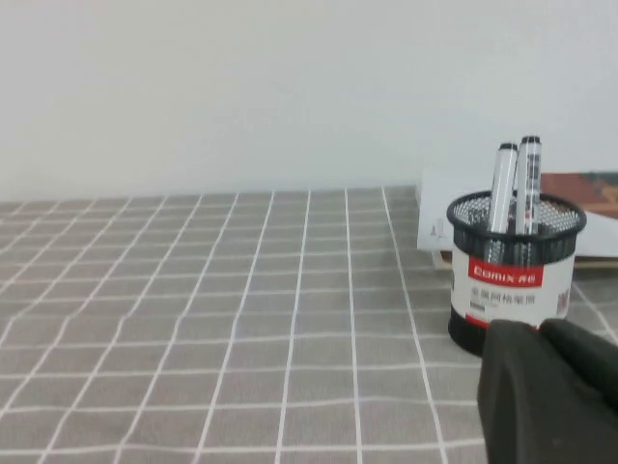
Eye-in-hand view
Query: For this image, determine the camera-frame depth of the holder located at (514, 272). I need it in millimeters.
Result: 396 millimeters
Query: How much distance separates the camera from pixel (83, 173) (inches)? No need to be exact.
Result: 32 inches
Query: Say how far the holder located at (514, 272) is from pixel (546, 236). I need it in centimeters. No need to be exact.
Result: 3 centimeters
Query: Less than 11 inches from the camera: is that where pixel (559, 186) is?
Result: nope
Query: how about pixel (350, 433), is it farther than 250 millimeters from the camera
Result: yep
